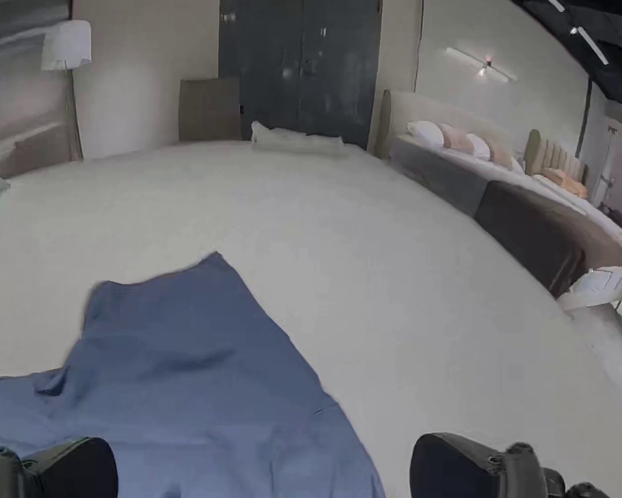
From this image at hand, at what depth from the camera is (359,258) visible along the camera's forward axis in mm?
352

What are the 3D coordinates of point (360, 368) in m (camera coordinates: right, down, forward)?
(0.041, 0.091, 0.205)

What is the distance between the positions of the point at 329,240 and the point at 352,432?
0.863ft

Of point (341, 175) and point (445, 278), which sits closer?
point (445, 278)

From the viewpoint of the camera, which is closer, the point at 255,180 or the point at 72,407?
the point at 72,407

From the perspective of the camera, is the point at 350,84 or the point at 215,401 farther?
the point at 350,84

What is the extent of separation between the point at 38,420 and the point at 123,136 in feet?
8.912

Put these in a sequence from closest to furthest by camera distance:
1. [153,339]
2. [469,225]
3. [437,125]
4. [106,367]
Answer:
[106,367] → [153,339] → [469,225] → [437,125]

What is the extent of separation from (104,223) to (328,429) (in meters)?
0.436

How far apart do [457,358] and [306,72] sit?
2715mm

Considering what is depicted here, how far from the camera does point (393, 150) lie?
8.322 ft

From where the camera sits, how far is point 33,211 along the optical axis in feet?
1.377

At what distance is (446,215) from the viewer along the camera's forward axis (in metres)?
0.576

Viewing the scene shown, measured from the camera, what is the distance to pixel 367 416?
168 mm

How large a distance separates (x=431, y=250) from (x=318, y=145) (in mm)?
610

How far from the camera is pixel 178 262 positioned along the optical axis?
11.65 inches

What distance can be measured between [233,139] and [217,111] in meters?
0.205

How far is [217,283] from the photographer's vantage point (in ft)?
0.844

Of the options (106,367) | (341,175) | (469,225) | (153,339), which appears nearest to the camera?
(106,367)

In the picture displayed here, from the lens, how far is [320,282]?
29.7 centimetres

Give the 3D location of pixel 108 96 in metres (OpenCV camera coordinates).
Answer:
(-1.689, -1.466, 1.858)

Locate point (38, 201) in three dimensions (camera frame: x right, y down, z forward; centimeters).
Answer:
(-66.5, -16.3, 47.8)

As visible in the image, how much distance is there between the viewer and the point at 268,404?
161 mm
